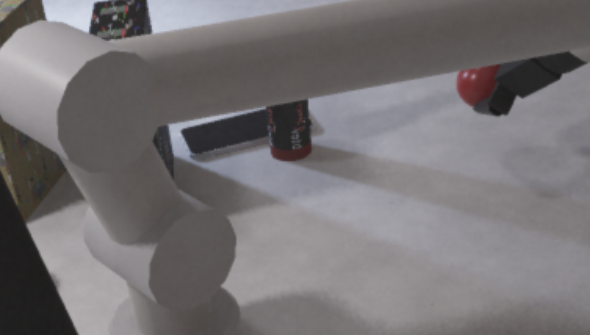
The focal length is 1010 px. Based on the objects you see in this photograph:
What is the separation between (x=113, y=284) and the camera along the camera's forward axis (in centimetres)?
99.9

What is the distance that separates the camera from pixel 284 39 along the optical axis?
76.1 cm

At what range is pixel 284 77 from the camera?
76.2 cm

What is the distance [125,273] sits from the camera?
0.819 m

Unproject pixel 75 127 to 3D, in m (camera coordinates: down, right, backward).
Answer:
(-0.028, -0.152, -0.695)

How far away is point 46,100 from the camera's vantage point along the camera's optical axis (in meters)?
0.691

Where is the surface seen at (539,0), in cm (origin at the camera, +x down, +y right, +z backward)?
(-12.7, 18.6, -82.4)

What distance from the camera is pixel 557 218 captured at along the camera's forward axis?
103.6cm

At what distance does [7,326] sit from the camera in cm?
46.4

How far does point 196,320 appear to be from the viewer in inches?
33.99

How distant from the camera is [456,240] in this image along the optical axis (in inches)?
40.06
